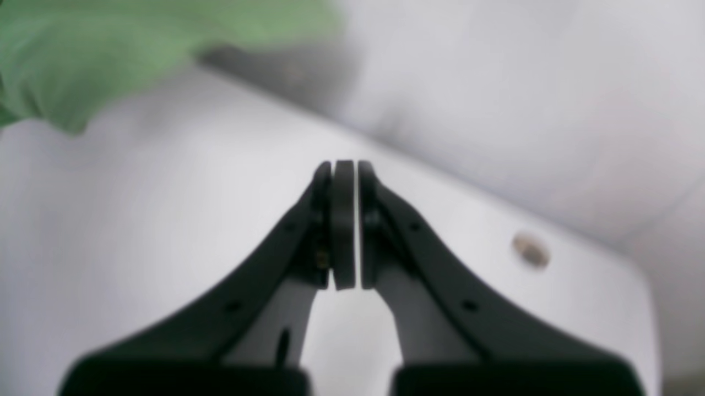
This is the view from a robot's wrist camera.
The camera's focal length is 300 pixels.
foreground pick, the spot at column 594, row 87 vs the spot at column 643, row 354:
The spot at column 594, row 87
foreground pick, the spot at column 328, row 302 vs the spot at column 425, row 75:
The spot at column 328, row 302
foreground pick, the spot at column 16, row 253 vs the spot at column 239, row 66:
The spot at column 16, row 253
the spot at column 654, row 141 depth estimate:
43 cm
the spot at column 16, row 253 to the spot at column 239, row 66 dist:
43 cm
